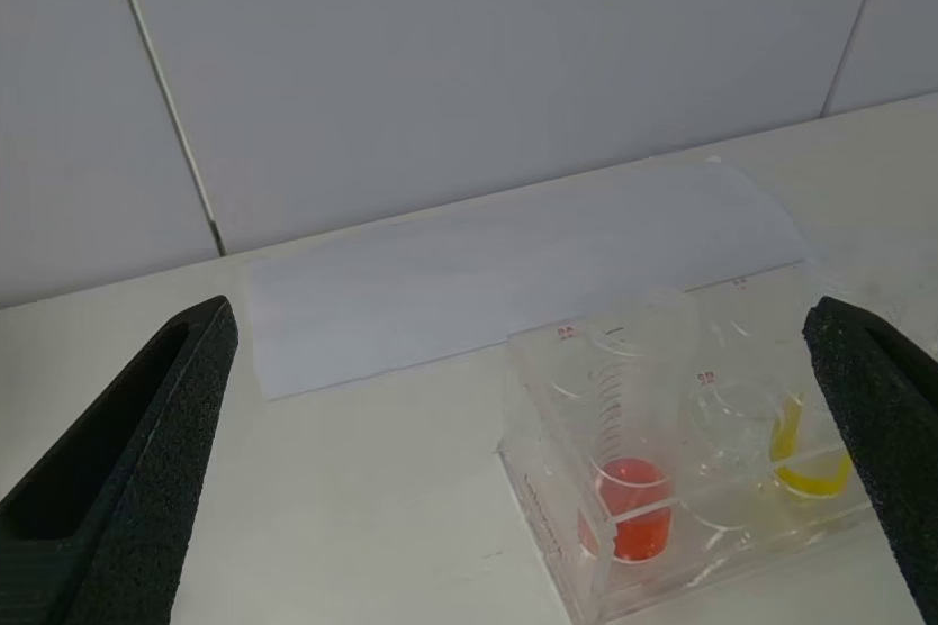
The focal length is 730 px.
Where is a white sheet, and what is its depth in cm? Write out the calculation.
Pixel: (411, 292)
Opposite edges: (253, 333), (767, 196)
Size in the image = sqrt((767 - 253)^2 + (333 - 196)^2) = 532 px
True size ≈ 30.7 cm
Distance from the camera = focal length * true size / size in the image = 730 * 30.7 / 532 = 42.1 cm
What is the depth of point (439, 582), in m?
0.28
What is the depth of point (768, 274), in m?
0.39
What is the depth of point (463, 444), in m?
0.33
